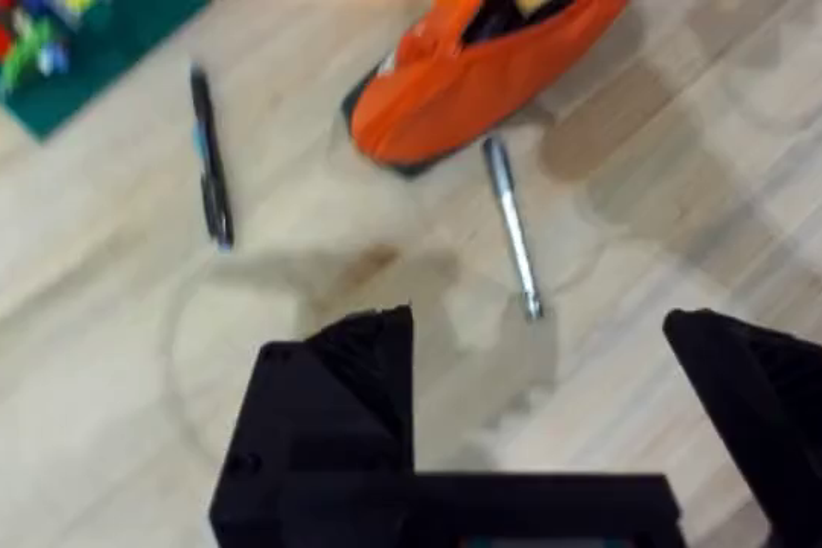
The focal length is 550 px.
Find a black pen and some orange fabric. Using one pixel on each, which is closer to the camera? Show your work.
Black pen: at (213, 175), depth ≈ 38.7 cm
Orange fabric: at (454, 89), depth ≈ 33.9 cm
Depths: 33.9 < 38.7
Closer: orange fabric
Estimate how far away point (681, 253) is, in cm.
43.8
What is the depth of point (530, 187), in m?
0.425
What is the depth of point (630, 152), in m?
0.438
